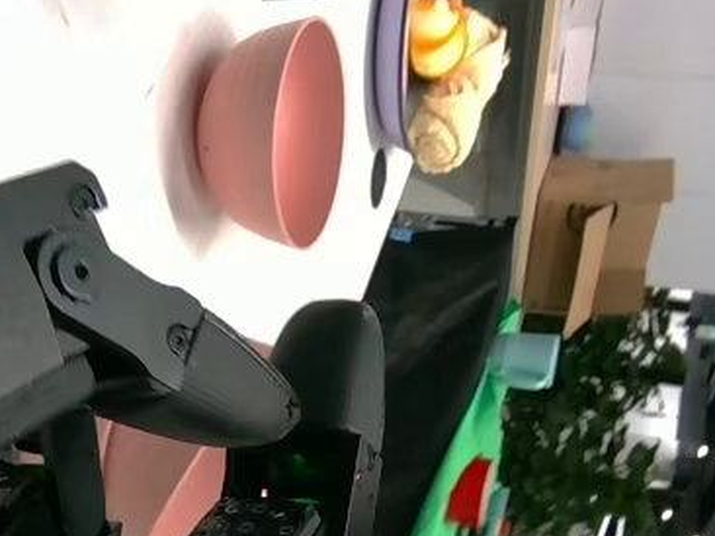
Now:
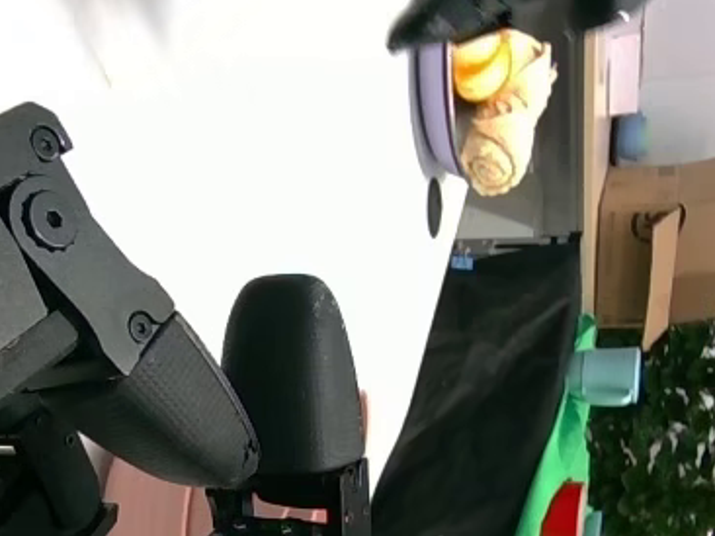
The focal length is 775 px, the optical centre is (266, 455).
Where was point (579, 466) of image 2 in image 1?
[490, 444]
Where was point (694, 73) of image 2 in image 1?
[642, 73]
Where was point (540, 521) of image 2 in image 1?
[448, 493]
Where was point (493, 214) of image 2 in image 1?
[436, 189]
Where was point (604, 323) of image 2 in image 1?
[531, 308]
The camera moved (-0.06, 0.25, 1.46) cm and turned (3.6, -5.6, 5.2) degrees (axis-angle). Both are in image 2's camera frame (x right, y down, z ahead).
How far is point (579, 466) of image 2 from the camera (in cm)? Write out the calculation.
Same point in image 1: (490, 444)
Lens distortion: small
Corrected for the turn = (490, 444) rotated by (-3.6, 5.6, -5.2) degrees = (575, 469)
Disparity in x = 575 - 579 = -4 px, too small to triangulate
Depth ≈ 103.4 cm
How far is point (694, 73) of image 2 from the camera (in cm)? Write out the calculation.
Same point in image 1: (642, 73)
Lens distortion: small
Corrected for the turn = (642, 73) rotated by (-3.6, 5.6, -5.2) degrees = (691, 78)
Disparity in y = 78 - 73 = 5 px, too small to triangulate
Depth ≈ 156.4 cm
